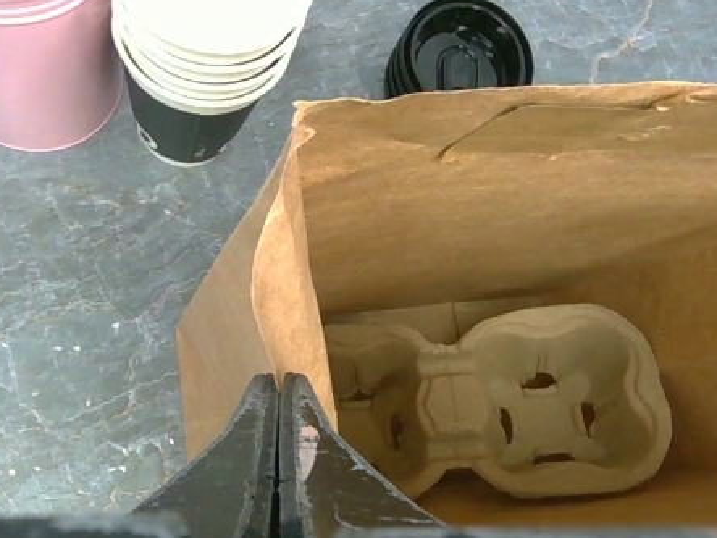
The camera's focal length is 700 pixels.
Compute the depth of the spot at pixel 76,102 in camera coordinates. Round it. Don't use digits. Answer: thirty-nine centimetres
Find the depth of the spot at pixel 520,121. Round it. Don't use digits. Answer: nineteen centimetres
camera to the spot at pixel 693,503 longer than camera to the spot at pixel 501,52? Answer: no
